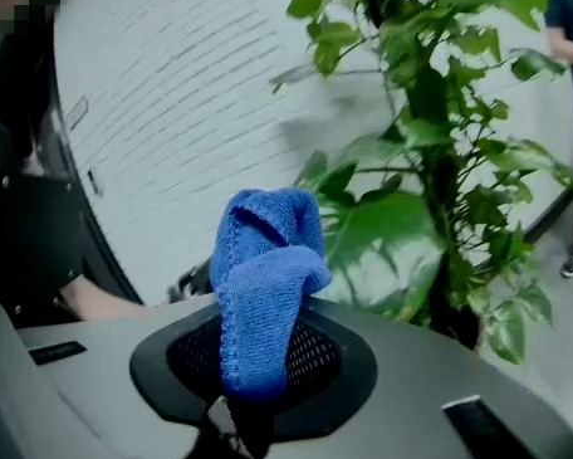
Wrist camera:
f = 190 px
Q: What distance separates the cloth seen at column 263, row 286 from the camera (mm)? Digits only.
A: 78
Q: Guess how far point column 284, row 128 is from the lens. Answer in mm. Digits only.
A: 677
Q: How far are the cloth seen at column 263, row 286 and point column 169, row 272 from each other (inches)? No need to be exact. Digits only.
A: 46
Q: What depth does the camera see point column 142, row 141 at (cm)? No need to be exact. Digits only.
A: 70
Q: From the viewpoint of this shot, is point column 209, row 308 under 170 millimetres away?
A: Yes
